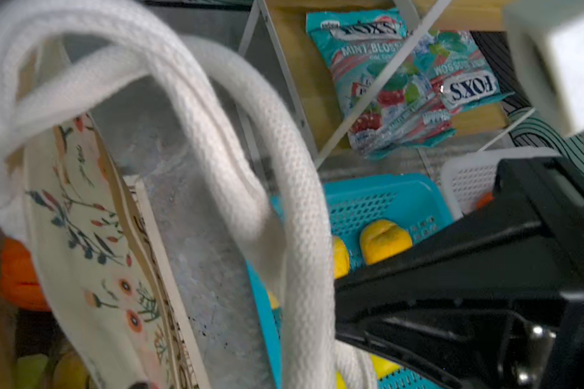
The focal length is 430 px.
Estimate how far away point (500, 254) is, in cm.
14.0
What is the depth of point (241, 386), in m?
0.445
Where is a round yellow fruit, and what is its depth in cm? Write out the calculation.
Pixel: (386, 239)
Endpoints: (360, 248), (404, 229)
Span in pixels = sqrt((404 - 360)^2 + (248 - 229)^2) = 48 px
Real span: about 5.8 cm
Distance from the camera = focal length * real span / span in pixels = 430 * 5.8 / 48 = 52.0 cm
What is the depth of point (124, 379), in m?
0.175
